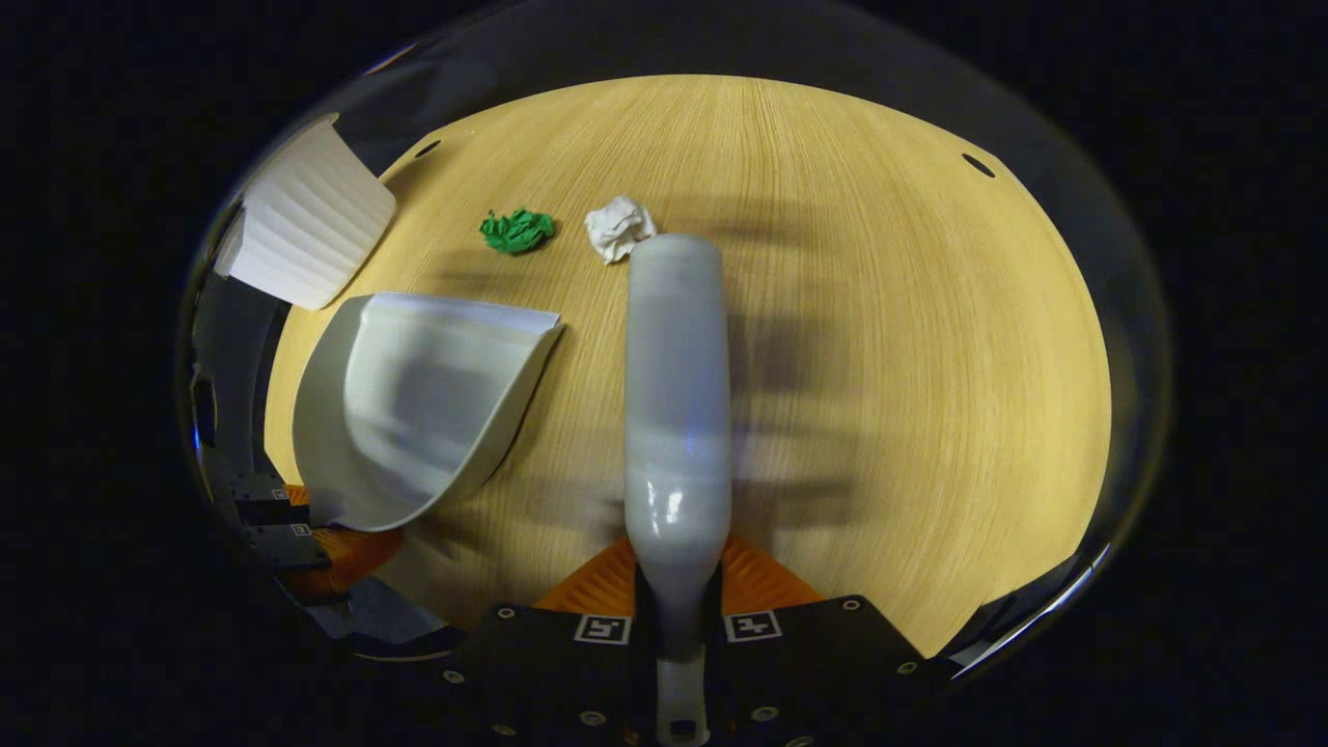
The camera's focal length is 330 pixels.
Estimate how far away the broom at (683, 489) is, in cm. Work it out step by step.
Real span ≈ 3.5 cm
Edges: (626, 489), (732, 490)
Span in pixels = √((732 - 626)² + (490 - 489)²) = 106 px
Depth = focal length × real span / span in pixels = 330 × 3.5 / 106 = 10.9 cm
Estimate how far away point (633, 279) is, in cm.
12.1
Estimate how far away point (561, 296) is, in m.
0.179
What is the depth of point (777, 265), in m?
0.169
